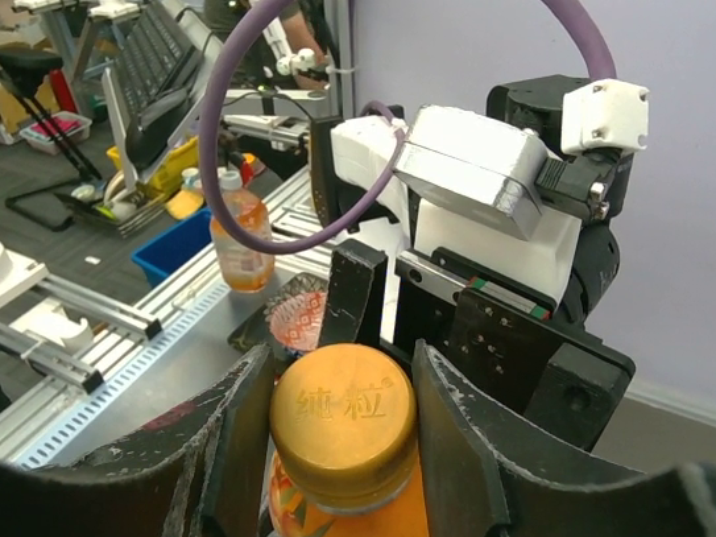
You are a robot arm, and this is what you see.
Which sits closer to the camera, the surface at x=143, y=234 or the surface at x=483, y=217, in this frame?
the surface at x=483, y=217
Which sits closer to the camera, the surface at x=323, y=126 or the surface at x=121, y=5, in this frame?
the surface at x=323, y=126
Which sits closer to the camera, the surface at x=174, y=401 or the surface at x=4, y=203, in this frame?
the surface at x=174, y=401
